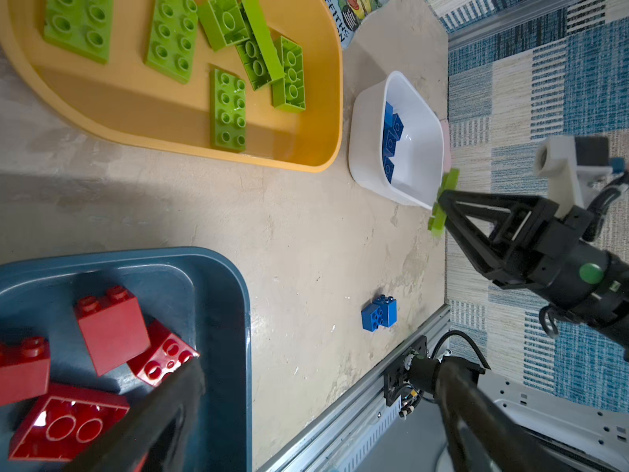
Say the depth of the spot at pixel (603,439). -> Depth: 344 mm.
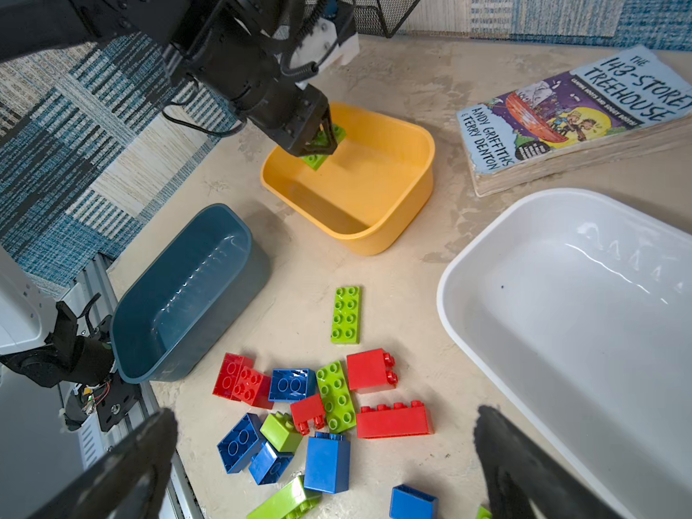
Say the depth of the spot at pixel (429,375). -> Depth: 318 mm.
